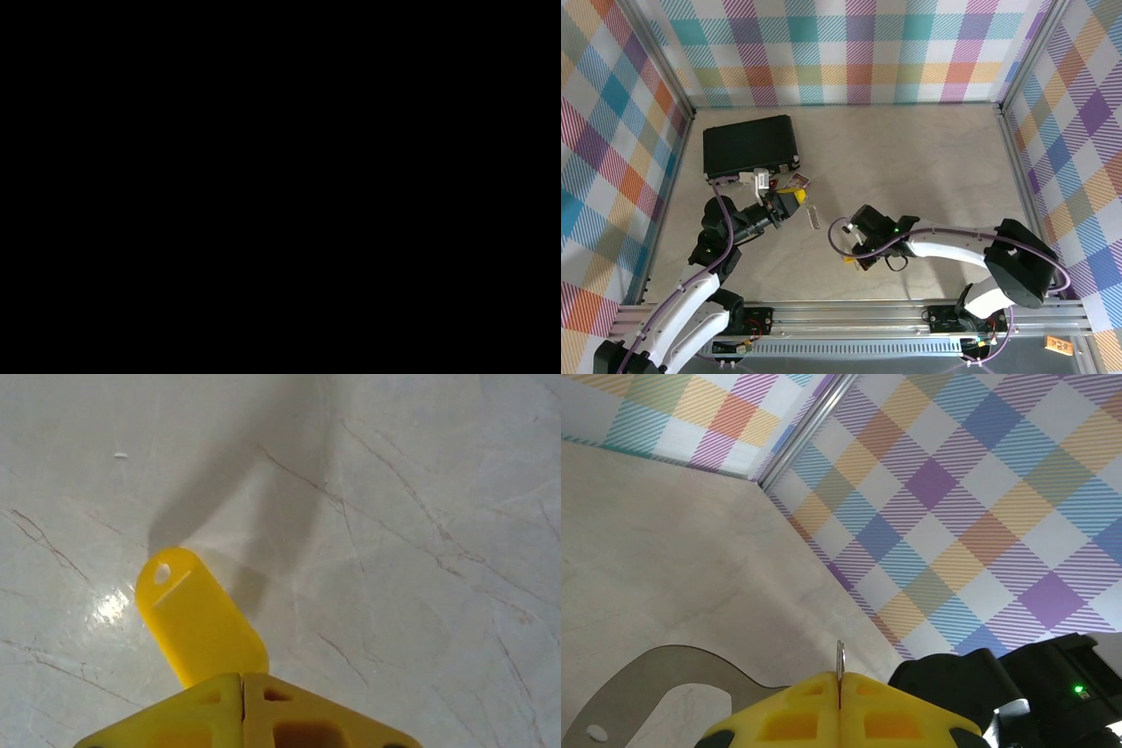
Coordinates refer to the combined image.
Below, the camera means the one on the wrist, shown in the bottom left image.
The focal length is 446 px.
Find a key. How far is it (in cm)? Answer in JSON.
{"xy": [195, 619], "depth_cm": 11.2}
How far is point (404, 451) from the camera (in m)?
0.110
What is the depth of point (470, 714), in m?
0.111
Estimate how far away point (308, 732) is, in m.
0.072
